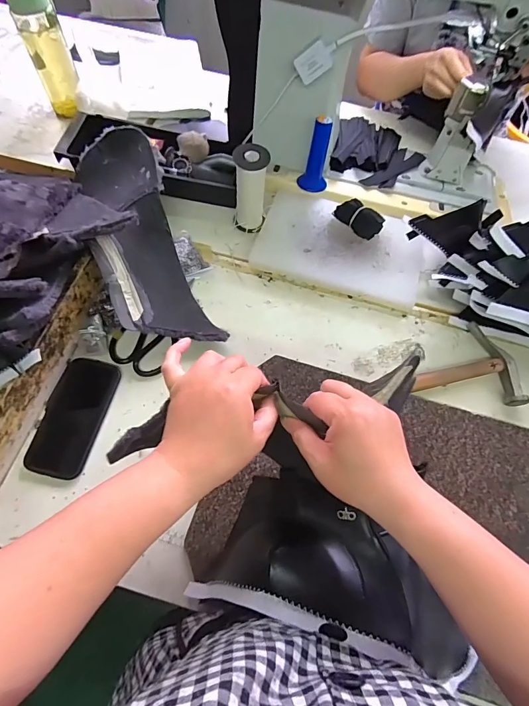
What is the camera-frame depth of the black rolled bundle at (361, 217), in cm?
67.9
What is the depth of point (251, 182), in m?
0.621
